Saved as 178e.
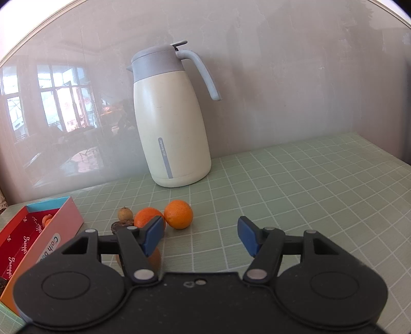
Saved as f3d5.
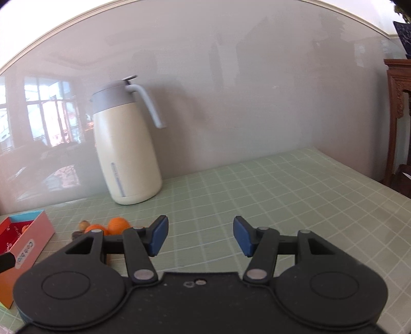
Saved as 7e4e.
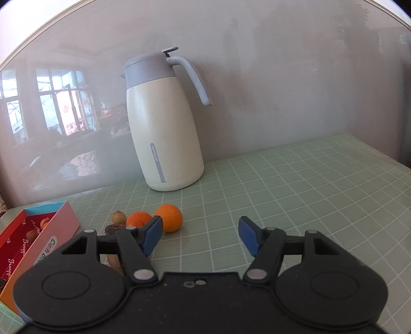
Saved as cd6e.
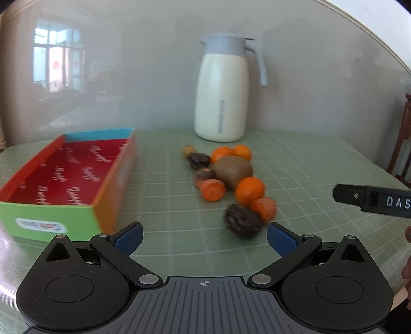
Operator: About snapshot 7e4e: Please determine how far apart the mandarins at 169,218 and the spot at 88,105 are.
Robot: 38.2cm
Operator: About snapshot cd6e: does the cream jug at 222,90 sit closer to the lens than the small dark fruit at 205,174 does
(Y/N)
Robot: N
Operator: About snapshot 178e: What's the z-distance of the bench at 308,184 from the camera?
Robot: 27.8cm
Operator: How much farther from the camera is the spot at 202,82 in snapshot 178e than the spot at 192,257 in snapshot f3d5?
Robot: 16.8cm
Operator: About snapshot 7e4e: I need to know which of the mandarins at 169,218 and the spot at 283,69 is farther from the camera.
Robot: the spot at 283,69
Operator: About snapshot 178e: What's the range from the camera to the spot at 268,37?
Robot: 35.5cm
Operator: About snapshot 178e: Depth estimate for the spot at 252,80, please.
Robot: 40.1cm
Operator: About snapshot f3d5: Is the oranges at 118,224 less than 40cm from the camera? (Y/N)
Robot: Y
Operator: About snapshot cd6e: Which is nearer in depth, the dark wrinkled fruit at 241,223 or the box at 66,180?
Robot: the dark wrinkled fruit
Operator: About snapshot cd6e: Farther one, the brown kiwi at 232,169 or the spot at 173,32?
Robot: the spot at 173,32
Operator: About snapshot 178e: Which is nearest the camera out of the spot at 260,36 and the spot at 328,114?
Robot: the spot at 260,36
